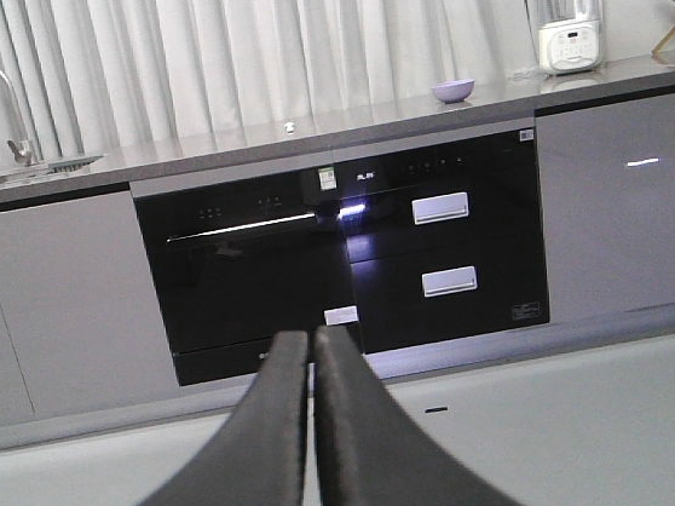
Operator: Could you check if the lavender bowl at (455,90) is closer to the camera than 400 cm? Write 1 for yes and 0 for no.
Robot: 1
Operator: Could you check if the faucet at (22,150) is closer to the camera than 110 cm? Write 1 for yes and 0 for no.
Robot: 0
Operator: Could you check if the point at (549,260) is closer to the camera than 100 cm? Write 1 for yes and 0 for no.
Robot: 0
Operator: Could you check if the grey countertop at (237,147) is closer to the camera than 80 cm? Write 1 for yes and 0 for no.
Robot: 0
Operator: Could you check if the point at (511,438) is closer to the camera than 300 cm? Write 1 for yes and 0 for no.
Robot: 1
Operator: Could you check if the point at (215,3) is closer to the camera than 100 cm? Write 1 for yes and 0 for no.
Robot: 0
